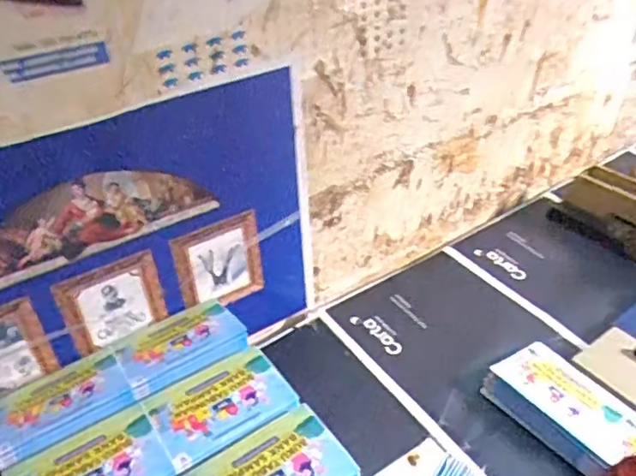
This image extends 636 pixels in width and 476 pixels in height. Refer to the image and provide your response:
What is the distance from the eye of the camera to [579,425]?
2.465 feet

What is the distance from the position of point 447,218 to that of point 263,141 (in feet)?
1.540

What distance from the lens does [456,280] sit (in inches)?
40.22

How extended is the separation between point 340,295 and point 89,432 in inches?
18.53

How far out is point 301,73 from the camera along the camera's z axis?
2.425ft

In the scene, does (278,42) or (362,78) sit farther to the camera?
(362,78)

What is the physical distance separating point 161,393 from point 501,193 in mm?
777

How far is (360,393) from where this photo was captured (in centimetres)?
83.5

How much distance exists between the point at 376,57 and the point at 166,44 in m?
0.308

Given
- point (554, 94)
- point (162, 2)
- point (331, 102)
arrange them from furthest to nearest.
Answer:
point (554, 94), point (331, 102), point (162, 2)

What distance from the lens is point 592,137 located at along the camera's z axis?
1264mm

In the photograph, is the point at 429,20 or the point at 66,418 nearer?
the point at 66,418

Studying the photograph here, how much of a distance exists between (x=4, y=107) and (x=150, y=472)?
402mm

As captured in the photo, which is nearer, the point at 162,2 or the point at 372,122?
the point at 162,2

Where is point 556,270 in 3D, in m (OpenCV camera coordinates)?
(0.425, 0.057, 1.032)

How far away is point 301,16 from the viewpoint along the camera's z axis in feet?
2.301

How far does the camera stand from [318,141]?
0.814 meters

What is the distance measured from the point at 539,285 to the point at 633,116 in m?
0.602

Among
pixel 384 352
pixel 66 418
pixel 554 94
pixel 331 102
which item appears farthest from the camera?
pixel 554 94

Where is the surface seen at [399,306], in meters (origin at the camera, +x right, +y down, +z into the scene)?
(0.137, 0.114, 0.972)

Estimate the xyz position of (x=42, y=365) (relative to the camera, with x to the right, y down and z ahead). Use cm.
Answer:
(-35.2, 16.3, 74.1)

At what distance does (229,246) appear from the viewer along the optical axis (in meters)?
0.813

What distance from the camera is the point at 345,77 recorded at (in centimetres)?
78.4
